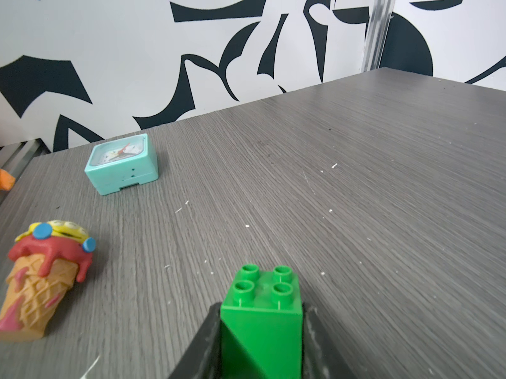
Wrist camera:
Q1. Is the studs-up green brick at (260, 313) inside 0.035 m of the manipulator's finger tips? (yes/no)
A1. Yes.

